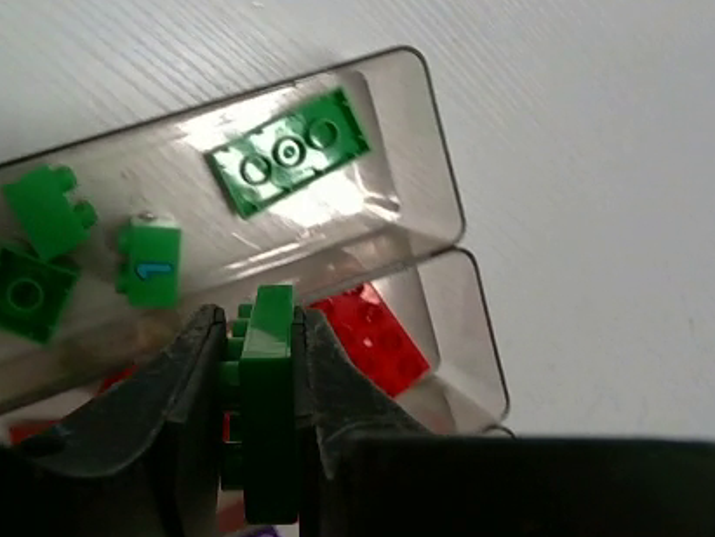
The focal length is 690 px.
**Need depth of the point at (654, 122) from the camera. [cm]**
From the look of it, the point at (654, 122) is 36.2 cm from the camera.

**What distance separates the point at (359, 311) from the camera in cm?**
The point at (359, 311) sits 30.1 cm from the camera.

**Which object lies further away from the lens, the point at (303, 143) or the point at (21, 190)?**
Comparing how far the point at (303, 143) and the point at (21, 190) are from the camera, the farther is the point at (303, 143).

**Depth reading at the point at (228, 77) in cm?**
From the lens, the point at (228, 77) is about 28.6 cm away.

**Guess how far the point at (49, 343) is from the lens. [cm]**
From the lens, the point at (49, 343) is about 27.7 cm away.

